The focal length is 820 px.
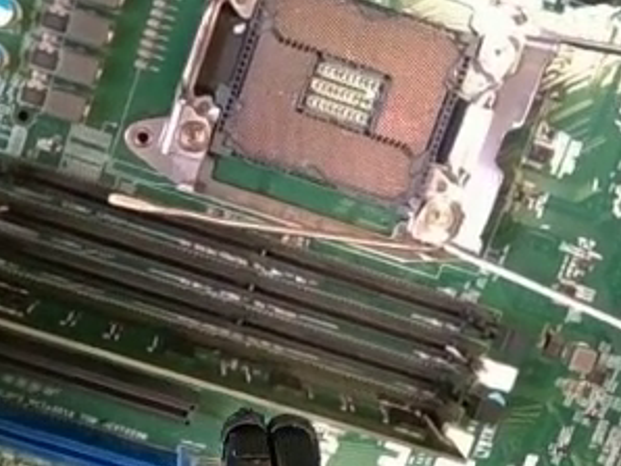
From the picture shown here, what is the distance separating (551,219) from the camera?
238mm

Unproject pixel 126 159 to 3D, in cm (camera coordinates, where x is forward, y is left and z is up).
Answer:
(21.7, 5.0, 2.0)

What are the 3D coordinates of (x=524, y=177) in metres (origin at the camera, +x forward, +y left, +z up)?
(0.235, -0.058, 0.015)

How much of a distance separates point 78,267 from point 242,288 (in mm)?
45

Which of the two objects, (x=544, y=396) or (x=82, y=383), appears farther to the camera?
(x=544, y=396)

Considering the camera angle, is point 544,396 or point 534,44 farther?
point 544,396

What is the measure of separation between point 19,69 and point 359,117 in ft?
0.301

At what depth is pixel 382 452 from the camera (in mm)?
244

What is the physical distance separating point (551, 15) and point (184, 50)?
0.323 ft

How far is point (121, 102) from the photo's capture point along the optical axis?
21.4 cm

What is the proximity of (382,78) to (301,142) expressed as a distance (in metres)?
0.028

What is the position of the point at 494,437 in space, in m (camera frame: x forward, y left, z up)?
(0.249, -0.053, -0.059)

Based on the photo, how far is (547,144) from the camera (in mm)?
234

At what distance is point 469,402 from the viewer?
0.228 metres

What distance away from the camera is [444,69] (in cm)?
22.4

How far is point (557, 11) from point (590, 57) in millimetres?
16

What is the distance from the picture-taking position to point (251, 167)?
22.2cm

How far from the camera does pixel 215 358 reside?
0.708 feet

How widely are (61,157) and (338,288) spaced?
0.276ft

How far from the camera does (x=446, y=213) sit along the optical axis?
226 mm

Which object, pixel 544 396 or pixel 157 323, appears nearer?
pixel 157 323
